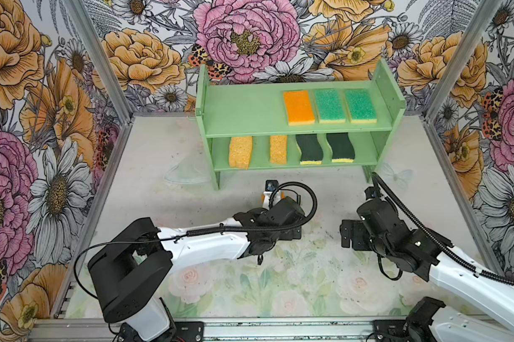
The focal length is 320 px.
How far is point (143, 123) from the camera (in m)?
1.239
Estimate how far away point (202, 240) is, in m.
0.525
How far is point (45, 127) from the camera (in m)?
0.825
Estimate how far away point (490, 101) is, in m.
0.960
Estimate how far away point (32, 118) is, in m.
0.776
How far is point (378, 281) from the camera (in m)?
0.843
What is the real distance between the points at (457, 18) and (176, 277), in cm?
113.5
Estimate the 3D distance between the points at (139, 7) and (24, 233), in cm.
68.4
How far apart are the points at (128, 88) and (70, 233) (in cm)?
54.5
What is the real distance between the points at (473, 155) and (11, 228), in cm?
129.5
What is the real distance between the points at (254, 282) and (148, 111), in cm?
80.5
